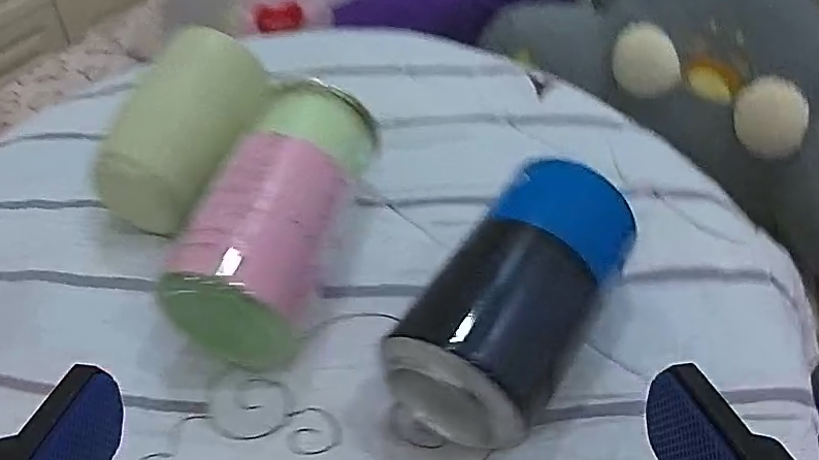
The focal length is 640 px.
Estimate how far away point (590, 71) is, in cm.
79.2
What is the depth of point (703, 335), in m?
0.255
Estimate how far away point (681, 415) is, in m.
0.095
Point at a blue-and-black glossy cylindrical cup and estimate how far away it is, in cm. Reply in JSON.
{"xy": [477, 357], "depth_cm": 20.2}
